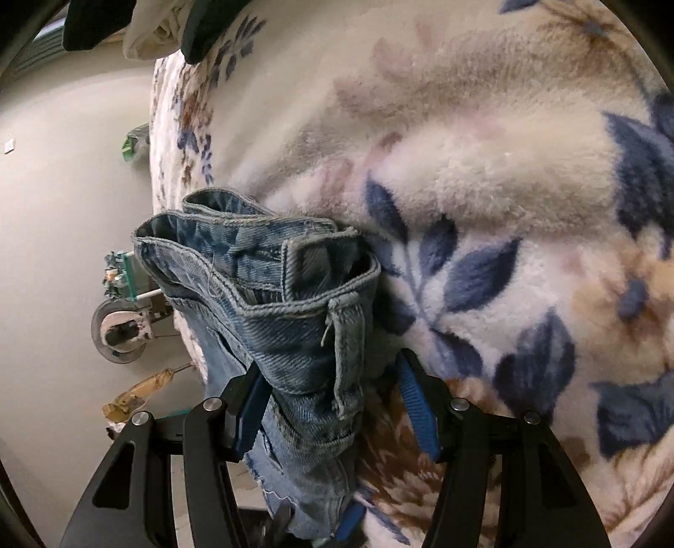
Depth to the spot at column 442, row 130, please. 6.7 centimetres.
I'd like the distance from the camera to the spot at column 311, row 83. 9.7 centimetres.
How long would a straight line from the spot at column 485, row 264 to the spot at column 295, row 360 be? 7.0 centimetres.
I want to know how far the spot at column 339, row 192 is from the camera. 10.7 centimetres.
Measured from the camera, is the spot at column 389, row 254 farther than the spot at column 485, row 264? Yes.
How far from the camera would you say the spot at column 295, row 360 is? 8.7 centimetres.
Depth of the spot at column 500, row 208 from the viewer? 6.2 centimetres.
